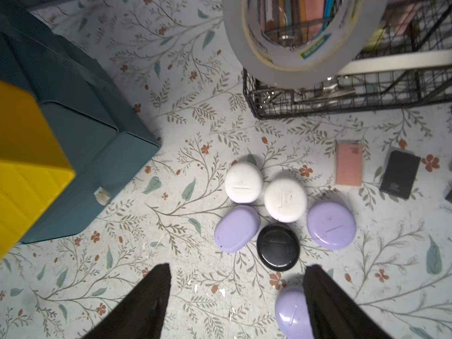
distance from fingertips to the lilac case at [236, 228]?

12.4 centimeters

